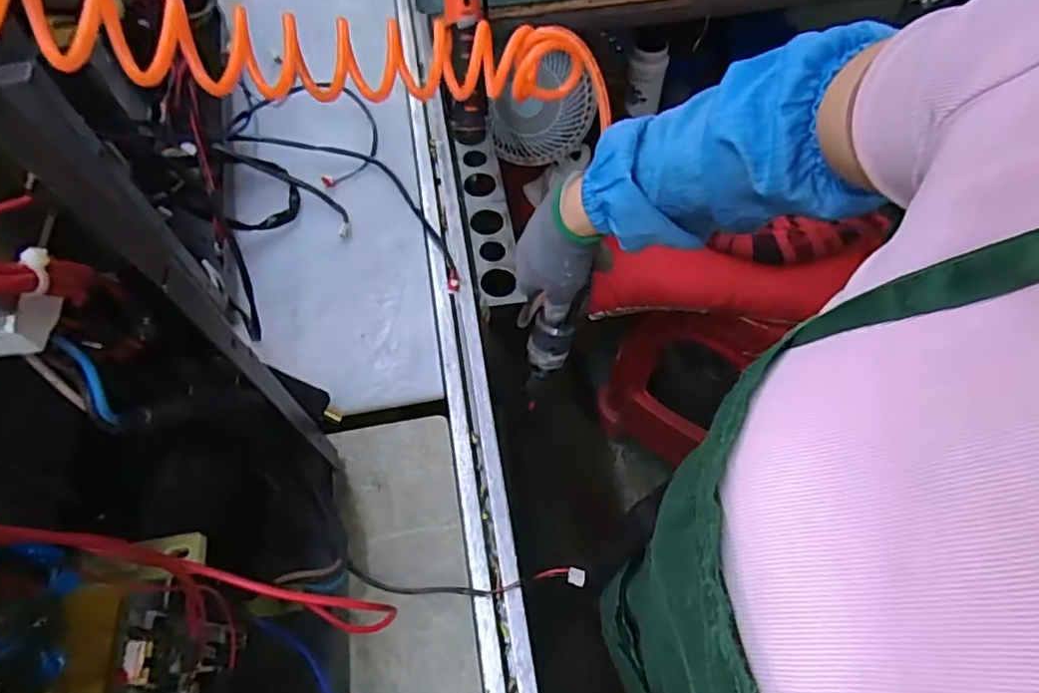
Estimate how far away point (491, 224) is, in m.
0.72
